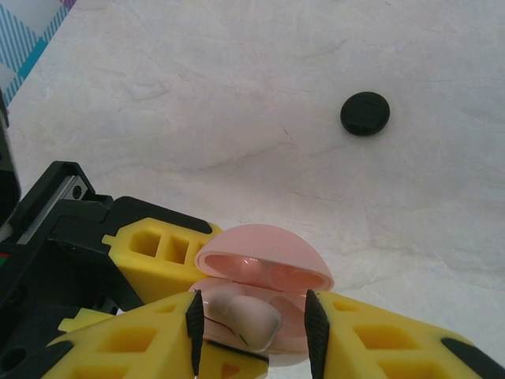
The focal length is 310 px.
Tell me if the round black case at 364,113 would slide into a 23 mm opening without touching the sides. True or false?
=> false
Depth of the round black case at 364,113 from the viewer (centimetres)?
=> approximately 32.1 cm
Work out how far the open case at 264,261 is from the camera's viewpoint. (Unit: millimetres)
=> approximately 102 mm
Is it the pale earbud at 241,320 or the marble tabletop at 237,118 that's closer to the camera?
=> the pale earbud
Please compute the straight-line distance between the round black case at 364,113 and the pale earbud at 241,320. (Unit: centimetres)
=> approximately 28.0 cm
